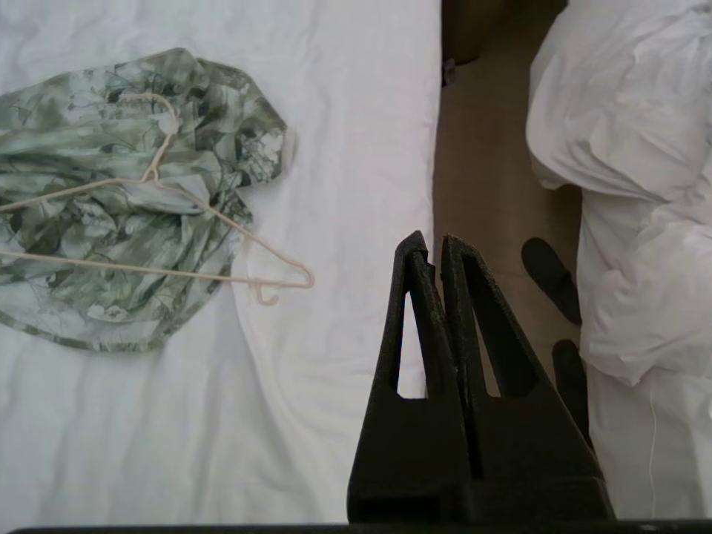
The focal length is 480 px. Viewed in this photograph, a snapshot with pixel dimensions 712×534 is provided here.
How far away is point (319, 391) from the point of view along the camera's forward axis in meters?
0.56

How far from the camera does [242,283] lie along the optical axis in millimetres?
588

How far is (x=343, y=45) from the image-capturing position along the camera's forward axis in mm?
779

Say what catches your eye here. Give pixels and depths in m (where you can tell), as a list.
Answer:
- hanger (111, 265)
- shirt (37, 140): 0.545 m

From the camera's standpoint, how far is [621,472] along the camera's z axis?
0.80 metres

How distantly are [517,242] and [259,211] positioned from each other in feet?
3.13

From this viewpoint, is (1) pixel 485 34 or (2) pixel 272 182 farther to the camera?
(1) pixel 485 34

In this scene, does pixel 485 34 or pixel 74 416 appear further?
pixel 485 34

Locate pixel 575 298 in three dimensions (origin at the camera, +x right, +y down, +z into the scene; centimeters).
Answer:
(60.6, 8.7, 126.0)

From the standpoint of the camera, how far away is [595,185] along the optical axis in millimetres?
932

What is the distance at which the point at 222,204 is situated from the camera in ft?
1.97

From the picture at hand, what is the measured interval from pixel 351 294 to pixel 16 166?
393 millimetres

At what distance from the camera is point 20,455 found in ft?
1.61

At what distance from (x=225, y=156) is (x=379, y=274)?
9.49 inches

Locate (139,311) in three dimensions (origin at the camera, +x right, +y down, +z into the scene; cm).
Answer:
(-23.3, 4.8, 53.8)

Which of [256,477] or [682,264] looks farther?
[682,264]

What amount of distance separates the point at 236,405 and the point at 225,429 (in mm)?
28

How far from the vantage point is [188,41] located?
2.405 ft
